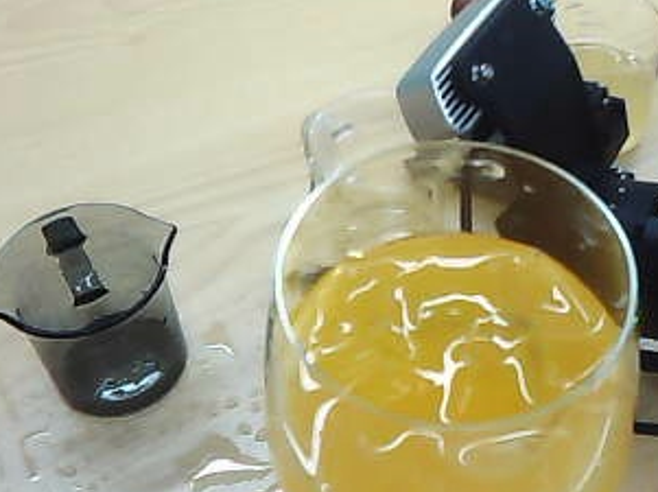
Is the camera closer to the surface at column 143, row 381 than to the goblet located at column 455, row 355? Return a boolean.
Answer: False
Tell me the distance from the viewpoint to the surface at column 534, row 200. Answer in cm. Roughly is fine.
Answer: 22 centimeters
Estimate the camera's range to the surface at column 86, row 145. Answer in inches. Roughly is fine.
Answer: 19 inches
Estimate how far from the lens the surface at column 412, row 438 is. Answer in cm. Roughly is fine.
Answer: 18 centimeters
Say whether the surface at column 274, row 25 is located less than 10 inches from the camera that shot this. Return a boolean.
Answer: False
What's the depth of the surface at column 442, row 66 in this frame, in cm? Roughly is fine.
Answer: 31 centimeters
